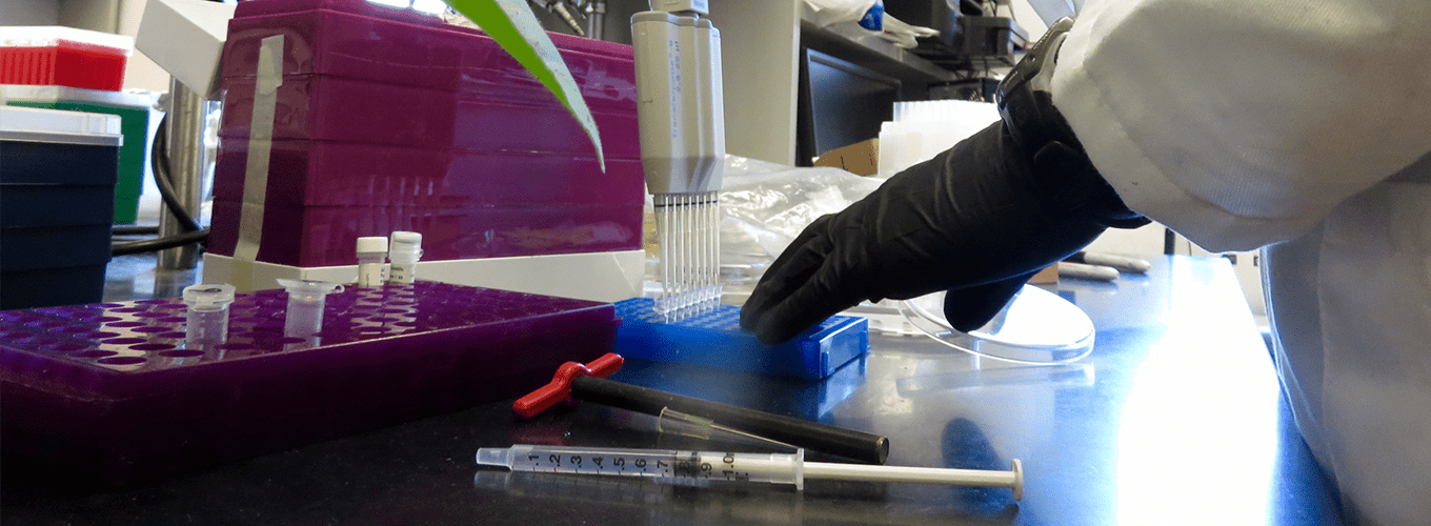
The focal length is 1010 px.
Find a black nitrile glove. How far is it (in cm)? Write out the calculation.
Position in the image: (949, 227)
Endpoints: (740, 319), (1092, 167)
Size in the image = √((1092 − 740)² + (319 − 167)²) = 383 px
Actual size ≈ 16.6 cm
Distance = focal length × actual size ÷ size in the image = 1010 × 16.6 ÷ 383 = 43.8 cm
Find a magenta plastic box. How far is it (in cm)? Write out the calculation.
Position in the image: (436, 230)
Endpoints: (212, 235), (637, 226)
Size in the image = √((637 − 212)² + (235 − 226)²) = 425 px
Actual size ≈ 21.6 cm
Distance = focal length × actual size ÷ size in the image = 1010 × 21.6 ÷ 425 = 51.3 cm
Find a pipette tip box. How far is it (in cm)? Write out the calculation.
Position in the image: (736, 343)
Endpoints: (619, 331), (865, 351)
Size in the image = √((865 − 619)² + (351 − 331)²) = 247 px
Actual size ≈ 11.4 cm
Distance = focal length × actual size ÷ size in the image = 1010 × 11.4 ÷ 247 = 46.6 cm
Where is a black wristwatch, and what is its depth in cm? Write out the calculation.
Position in the image: (1056, 136)
Endpoints: (1020, 60), (1097, 222)
Size in the image = √((1097 − 1020)² + (222 − 60)²) = 179 px
Actual size ≈ 6.7 cm
Distance = focal length × actual size ÷ size in the image = 1010 × 6.7 ÷ 179 = 37.8 cm
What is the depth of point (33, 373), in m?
0.28
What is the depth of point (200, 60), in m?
0.52
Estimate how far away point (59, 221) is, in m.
0.45
